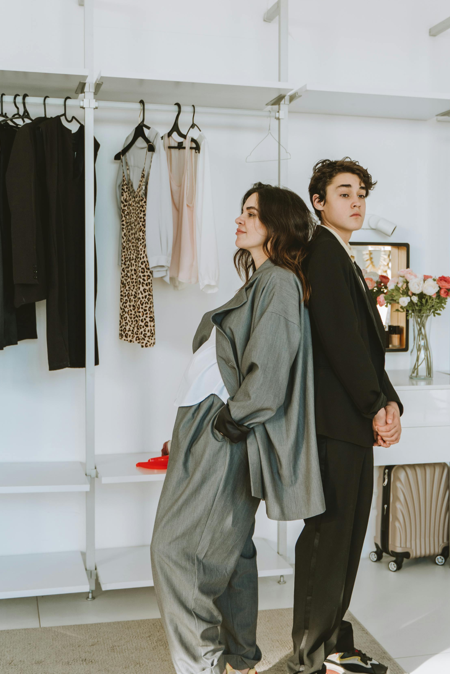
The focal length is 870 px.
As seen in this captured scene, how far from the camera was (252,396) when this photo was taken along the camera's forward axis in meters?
2.37

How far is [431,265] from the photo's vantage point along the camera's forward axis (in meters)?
4.32

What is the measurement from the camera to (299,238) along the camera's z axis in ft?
8.29

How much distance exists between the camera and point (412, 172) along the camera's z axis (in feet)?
13.9

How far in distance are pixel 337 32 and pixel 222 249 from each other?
46.8 inches

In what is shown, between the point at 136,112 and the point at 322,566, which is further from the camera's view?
the point at 136,112

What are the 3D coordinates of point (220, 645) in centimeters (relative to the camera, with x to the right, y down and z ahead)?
(-1, 89, 256)

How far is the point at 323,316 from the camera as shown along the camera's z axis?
2.44m

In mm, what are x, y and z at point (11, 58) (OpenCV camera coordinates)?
(-925, -1212, 3838)

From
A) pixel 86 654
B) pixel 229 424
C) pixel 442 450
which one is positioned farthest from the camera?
pixel 442 450

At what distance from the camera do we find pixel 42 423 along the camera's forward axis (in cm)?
396

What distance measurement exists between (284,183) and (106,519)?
1725 millimetres

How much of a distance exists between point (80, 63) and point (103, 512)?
202 centimetres

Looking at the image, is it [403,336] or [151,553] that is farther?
[403,336]

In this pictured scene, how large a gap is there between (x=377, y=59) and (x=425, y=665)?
2751 mm

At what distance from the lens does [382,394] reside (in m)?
2.45

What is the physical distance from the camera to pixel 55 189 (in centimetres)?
354

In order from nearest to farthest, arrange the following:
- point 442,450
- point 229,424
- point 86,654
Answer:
point 229,424
point 86,654
point 442,450

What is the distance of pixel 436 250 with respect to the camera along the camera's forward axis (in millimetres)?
4313

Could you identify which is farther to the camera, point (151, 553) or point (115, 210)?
point (115, 210)

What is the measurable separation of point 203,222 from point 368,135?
105cm

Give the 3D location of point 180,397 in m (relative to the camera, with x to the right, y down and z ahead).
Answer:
(-0.13, 0.18, 2.56)

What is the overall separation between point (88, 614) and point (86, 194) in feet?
5.47
